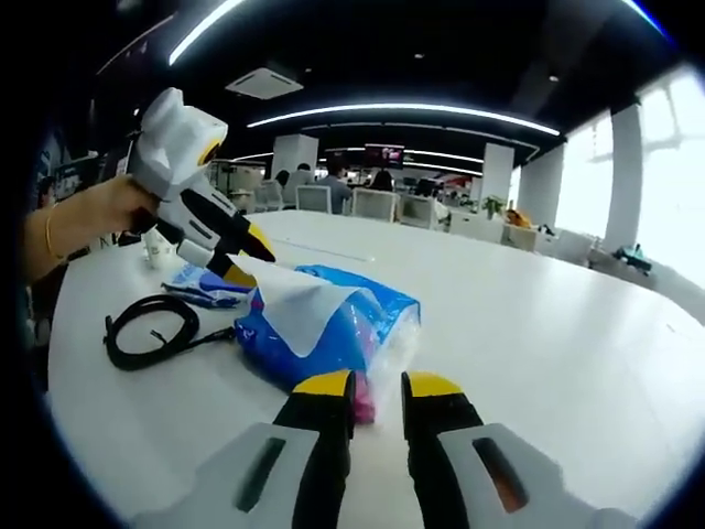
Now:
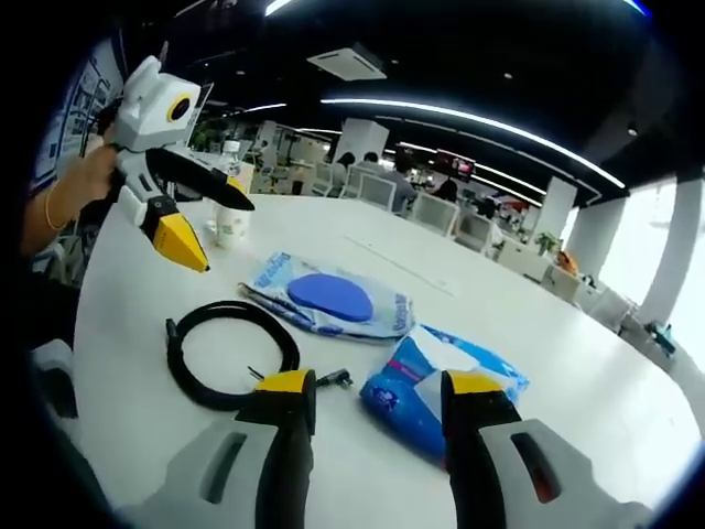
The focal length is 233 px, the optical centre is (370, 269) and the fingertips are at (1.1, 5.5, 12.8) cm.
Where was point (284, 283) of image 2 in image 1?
[197, 278]
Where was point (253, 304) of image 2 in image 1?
[169, 295]
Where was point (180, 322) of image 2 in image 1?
[117, 319]
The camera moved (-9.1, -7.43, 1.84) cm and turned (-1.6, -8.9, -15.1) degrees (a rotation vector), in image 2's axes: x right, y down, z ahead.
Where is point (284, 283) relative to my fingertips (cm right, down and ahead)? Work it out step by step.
Match in image 1: (197, 278)
Lens distortion: too large to triangulate
Depth by eye ≈ 29.4 cm
Right of the camera ≈ -11.4 cm
Down from the camera ≈ 1.9 cm
From the fingertips = (right, down, depth) − fingertips = (-11.4, 1.9, 29.4) − (1.1, 5.5, 12.8) = (-12.5, -3.6, 16.6) cm
Is that point where the fingertips would close? no
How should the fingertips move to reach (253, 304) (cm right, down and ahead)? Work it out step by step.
Match in image 1: (169, 295)
Lens distortion: too large to triangulate
Depth by eye ≈ 22.9 cm
Right of the camera ≈ -12.7 cm
Down from the camera ≈ 3.8 cm
From the fingertips = (right, down, depth) − fingertips = (-12.7, 3.8, 22.9) − (1.1, 5.5, 12.8) = (-13.8, -1.7, 10.1) cm
Is that point where the fingertips would close? no
